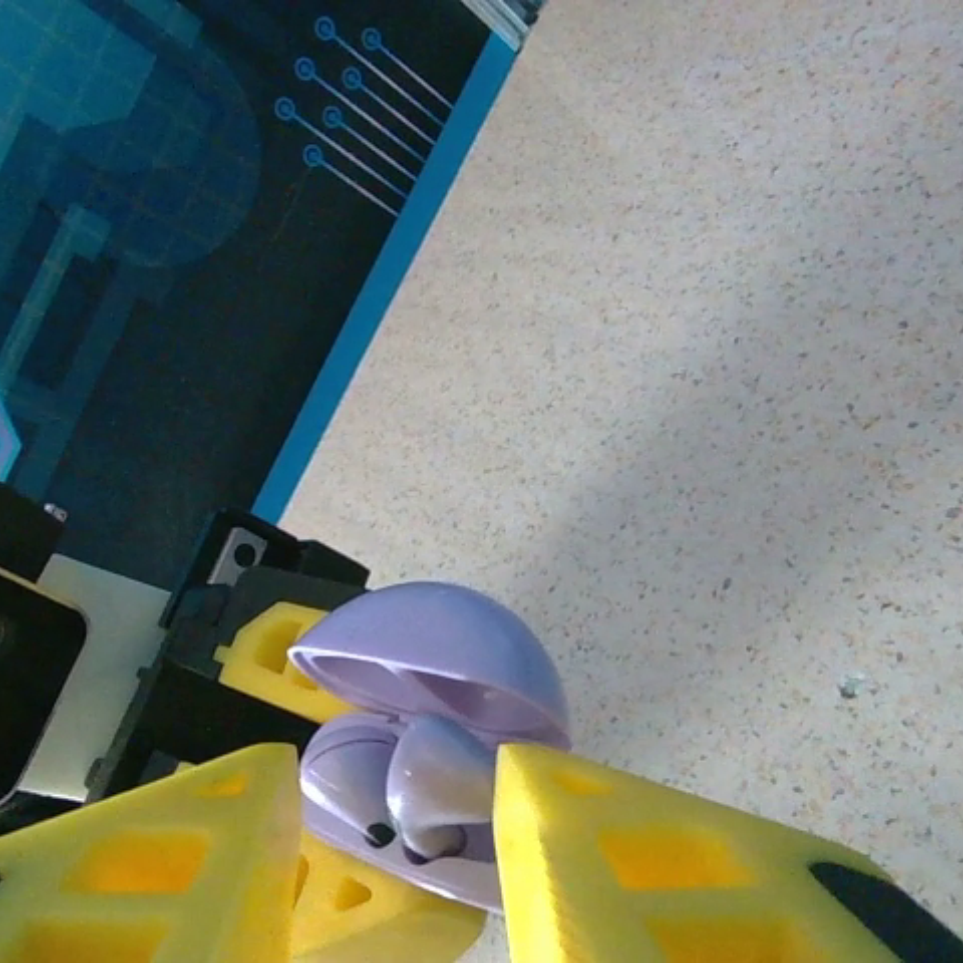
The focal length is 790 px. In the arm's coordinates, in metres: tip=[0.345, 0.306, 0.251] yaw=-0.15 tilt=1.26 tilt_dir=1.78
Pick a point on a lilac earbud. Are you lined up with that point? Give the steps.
Lilac earbud: at (442, 773)
Where the gripper would land if lowered straight down: (426, 789)
Gap right in the picture ≈ 0.002 m
Gap up in the picture ≈ 0.002 m
Picture right, in the arm's axes = (cos(yaw), sin(yaw)) = (cos(-0.15), sin(-0.15)) = (0.989, -0.149)
Picture up, in the arm's axes = (-sin(yaw), cos(yaw)) = (0.149, 0.989)
Move = gap right × picture right + gap up × picture up = 0.002 × (0.989, -0.149) + 0.002 × (0.149, 0.989) = (0.002, 0.002) m
New position = tip + move = (0.345, 0.306) + (0.002, 0.002) = (0.347, 0.308) m
Length of the move = √(0.002² + 0.002²) = 0.003 m
Lined up (within 0.02 m)? 0.003 < 0.02, so yes
